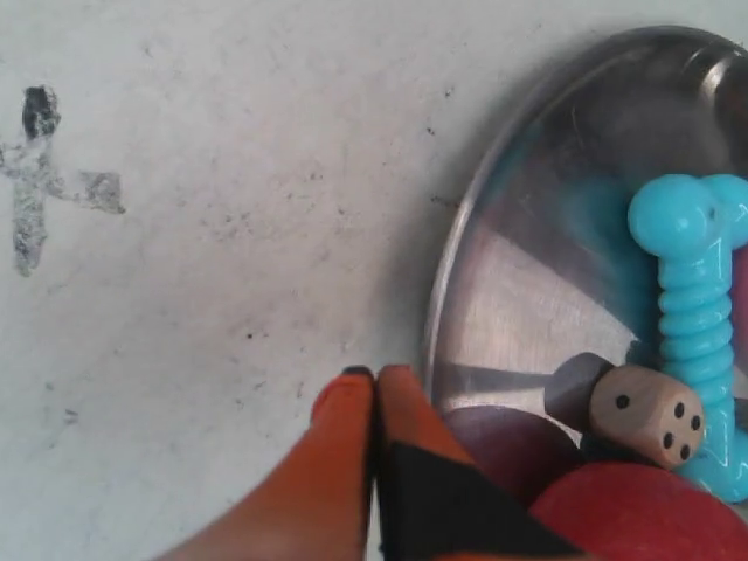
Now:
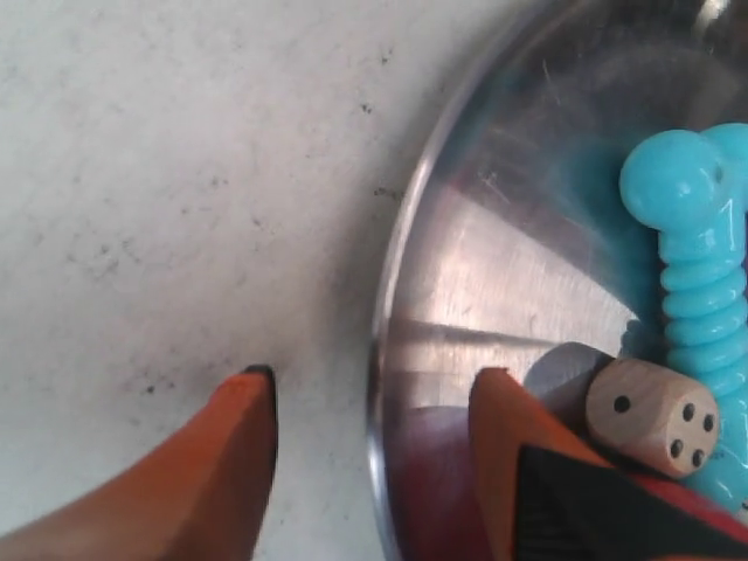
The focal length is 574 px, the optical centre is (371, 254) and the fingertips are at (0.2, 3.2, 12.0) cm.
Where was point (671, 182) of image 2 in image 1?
[672, 217]
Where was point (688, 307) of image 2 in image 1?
[681, 326]
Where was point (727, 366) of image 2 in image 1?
[712, 378]
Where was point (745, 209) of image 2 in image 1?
[732, 247]
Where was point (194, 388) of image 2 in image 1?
[282, 340]
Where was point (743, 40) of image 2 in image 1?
[737, 107]
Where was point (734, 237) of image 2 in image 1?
[722, 269]
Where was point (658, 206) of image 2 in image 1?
[660, 236]
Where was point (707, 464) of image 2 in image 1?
[692, 460]
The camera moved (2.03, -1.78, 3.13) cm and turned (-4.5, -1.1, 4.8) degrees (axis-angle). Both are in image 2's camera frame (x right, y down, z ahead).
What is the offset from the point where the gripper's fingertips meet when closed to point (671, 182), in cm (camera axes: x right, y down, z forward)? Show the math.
Match in image 1: (672, 217)
Lens distortion: small
Corrected for the turn = (672, 217) rotated by (4.5, 1.1, -4.8) degrees = (683, 145)
Parallax in y = 145 - 182 = -37 px
Pixels from centre = 145 - 254 = -109 px
Depth = (focal length * move down - pixels from centre * move ahead) / parallax = (574 * (-1.78) - (-109) * 3.13) / (-37) = (-1021.72 - (-341.17)) / (-37) = -680.55 / (-37) = 18.4 cm
Right of the camera = (x - centre x) * depth / focal length = (671 - 371) * 18.4 / 574 = 9.6 cm
Down from the camera = (y - centre y) * depth / focal length = (182 - 254) * 18.4 / 574 = -2.3 cm
Offset = (right, down, depth) - fingertips = (9.6, -2.3, 18.4) - (0.2, 3.2, 12.0) = (9.4, -5.5, 6.4) cm
Between the fingers? no
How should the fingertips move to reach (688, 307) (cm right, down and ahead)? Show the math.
Match in image 1: (681, 326)
Lens distortion: small
Corrected for the turn = (681, 326) rotated by (4.5, 1.1, -4.8) degrees = (697, 254)
Parallax in y = 254 - 307 = -53 px
Pixels from centre = 254 - 254 = 0 px
Depth = (focal length * move down - pixels from centre * move ahead) / parallax = (574 * (-1.78) - 0 * 3.13) / (-53) = (-1021.72 - 0) / (-53) = -1021.72 / (-53) = 19.3 cm
Right of the camera = (x - centre x) * depth / focal length = (688 - 371) * 19.3 / 574 = 10.7 cm
Down from the camera = (y - centre y) * depth / focal length = (307 - 254) * 19.3 / 574 = 1.8 cm
Offset = (right, down, depth) - fingertips = (10.7, 1.8, 19.3) - (0.2, 3.2, 12.0) = (10.5, -1.4, 7.3) cm
Between the fingers? no
